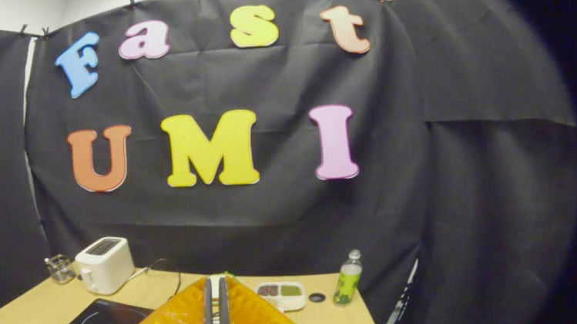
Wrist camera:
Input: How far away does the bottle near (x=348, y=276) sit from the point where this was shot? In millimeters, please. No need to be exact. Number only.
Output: 607
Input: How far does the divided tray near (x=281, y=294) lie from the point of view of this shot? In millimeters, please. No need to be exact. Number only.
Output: 674
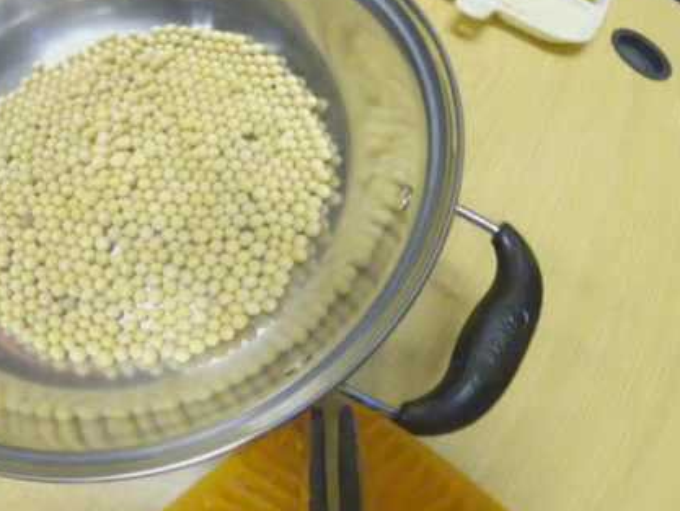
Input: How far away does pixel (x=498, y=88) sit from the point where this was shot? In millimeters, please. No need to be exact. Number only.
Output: 291
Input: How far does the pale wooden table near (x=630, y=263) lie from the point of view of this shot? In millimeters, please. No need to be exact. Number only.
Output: 255
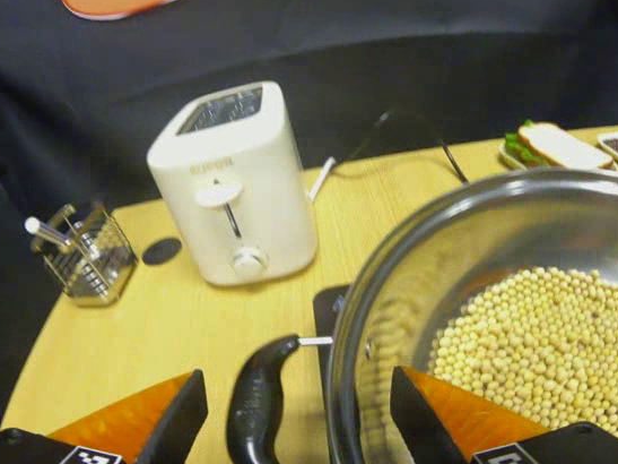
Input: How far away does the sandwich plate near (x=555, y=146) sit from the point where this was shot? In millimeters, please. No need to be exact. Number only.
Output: 372
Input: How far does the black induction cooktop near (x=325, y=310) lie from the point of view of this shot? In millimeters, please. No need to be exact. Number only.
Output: 248
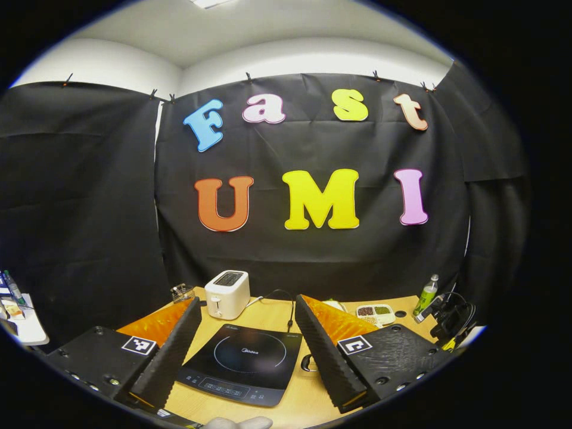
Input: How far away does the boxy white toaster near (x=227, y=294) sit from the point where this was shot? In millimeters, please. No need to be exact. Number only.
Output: 551
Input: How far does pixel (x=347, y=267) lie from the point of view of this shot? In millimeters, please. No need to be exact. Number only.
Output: 774
